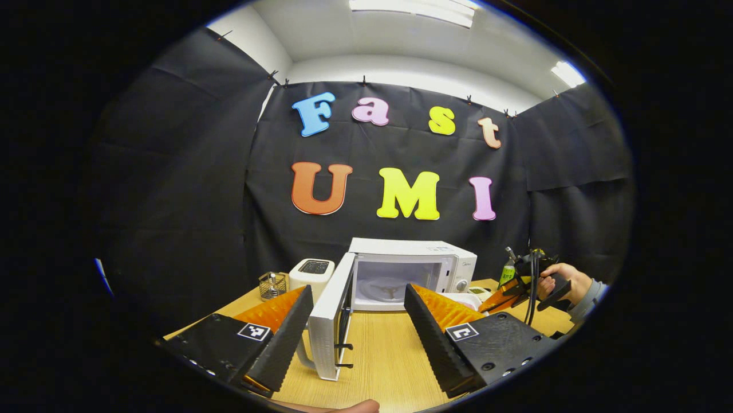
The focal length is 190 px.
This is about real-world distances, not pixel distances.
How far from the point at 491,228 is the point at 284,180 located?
116.7cm

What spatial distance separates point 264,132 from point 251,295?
2.975 ft

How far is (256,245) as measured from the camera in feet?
2.707

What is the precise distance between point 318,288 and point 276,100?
3.797 ft

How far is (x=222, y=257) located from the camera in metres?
0.652

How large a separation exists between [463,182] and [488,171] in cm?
20.9

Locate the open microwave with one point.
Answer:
(412,275)

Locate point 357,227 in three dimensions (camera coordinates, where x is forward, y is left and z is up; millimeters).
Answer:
(879, 34, -95)

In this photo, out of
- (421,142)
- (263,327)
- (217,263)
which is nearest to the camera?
(263,327)

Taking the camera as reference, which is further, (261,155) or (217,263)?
(261,155)

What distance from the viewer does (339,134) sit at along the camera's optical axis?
91.4 cm

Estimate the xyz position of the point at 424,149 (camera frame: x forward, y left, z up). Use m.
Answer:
(0.929, -0.336, 0.381)

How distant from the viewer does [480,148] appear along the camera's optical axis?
0.915 meters

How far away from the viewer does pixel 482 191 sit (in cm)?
88.9

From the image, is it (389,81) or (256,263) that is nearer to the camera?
(256,263)

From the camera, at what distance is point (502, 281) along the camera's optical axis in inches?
21.85

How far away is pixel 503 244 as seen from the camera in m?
0.847

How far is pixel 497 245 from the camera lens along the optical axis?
0.850 metres
